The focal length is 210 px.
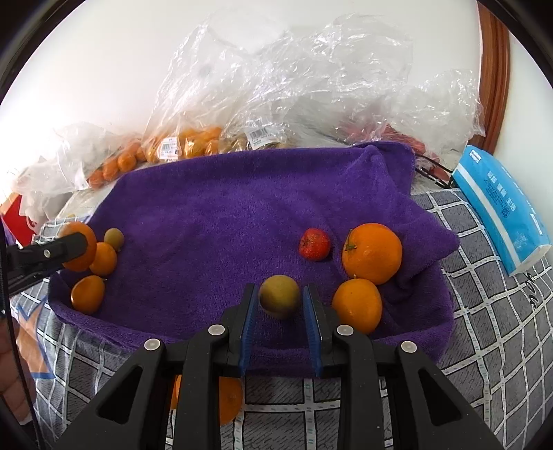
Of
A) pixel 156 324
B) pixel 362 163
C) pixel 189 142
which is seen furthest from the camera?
pixel 189 142

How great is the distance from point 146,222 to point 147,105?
30.0 cm

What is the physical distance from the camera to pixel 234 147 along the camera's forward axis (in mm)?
267

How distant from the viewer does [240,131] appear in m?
0.25

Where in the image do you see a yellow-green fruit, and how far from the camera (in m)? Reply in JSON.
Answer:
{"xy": [279, 295], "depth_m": 0.107}

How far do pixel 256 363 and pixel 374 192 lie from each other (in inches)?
6.84

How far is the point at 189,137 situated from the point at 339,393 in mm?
348

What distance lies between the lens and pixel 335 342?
71 millimetres

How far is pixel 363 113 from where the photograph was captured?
21.5 cm

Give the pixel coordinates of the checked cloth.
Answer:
(484,329)

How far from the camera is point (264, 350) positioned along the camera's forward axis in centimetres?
9.2

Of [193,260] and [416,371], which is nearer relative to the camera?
[416,371]

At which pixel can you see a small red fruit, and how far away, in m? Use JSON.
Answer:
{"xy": [315, 244], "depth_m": 0.149}

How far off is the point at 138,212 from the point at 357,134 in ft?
0.96

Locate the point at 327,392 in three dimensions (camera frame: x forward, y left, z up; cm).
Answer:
(10.0, -2.7, -9.3)

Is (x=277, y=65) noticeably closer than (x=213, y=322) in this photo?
No

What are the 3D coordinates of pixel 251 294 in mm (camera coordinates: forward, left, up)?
(103, 15, -29)

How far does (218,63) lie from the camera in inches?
9.18

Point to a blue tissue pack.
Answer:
(498, 204)

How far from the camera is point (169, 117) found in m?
0.28

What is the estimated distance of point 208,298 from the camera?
14.5cm
